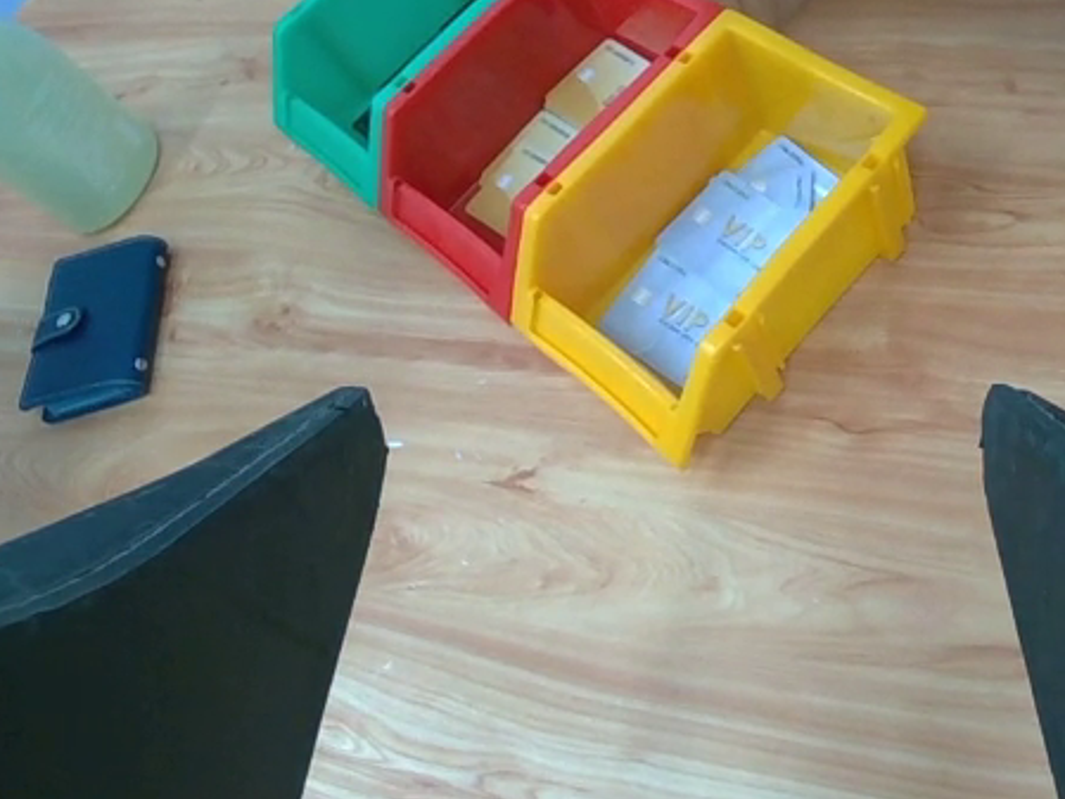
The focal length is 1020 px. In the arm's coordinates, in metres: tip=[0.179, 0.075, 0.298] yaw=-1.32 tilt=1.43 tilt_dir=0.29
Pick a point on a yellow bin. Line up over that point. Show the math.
Yellow bin: pixel (750, 88)
Spot straight below the gripper: (880, 717)
Gap right in the image ≈ -0.028 m
Gap up in the image ≈ 0.286 m
Image right, in the arm's axes = (cos(yaw), sin(yaw)) = (cos(-1.32), sin(-1.32)) = (0.248, -0.969)
Image up, in the arm's axes = (-sin(yaw), cos(yaw)) = (0.969, 0.248)
Move = gap right × image right + gap up × image up = -0.028 × (0.248, -0.969) + 0.286 × (0.969, 0.248) = (0.270, 0.098) m
Target = tip + move = (0.179, 0.075) + (0.270, 0.098) = (0.449, 0.173) m
Distance to move = √(0.270² + 0.098²) = 0.287 m
Lined up to begin with (within 0.02 m)? 0.287 ≥ 0.02, so no
